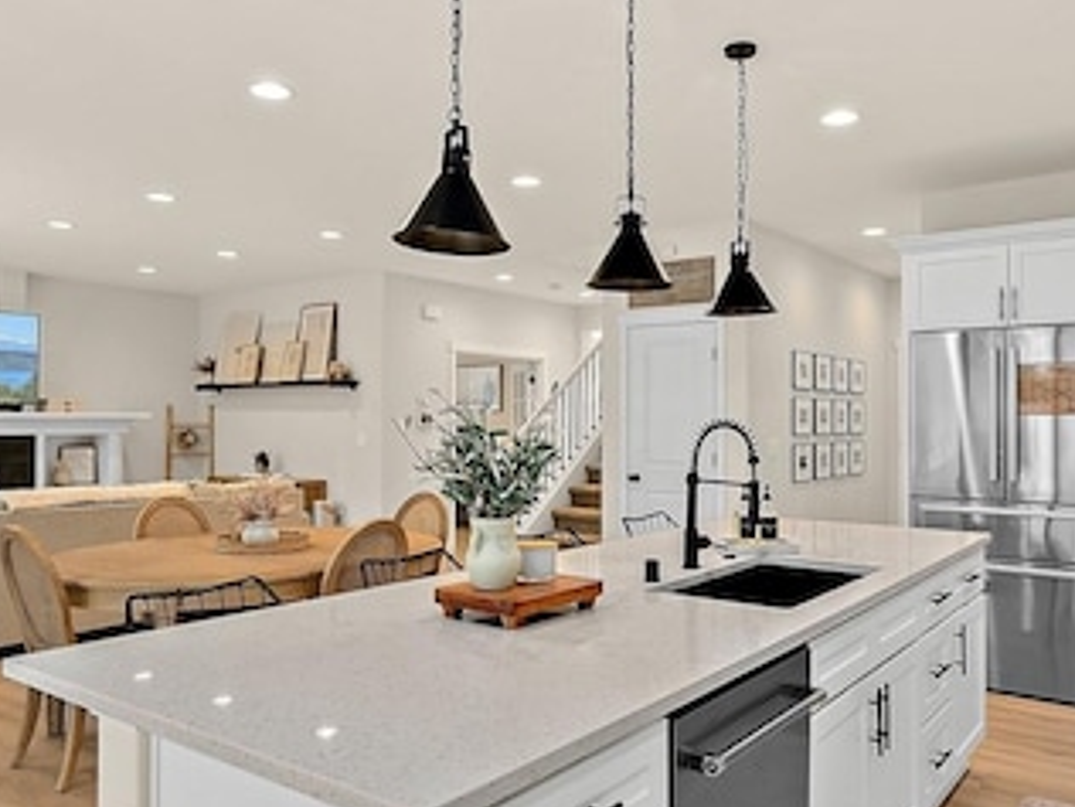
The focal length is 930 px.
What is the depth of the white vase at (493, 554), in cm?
213.1
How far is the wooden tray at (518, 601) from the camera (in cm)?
210.7
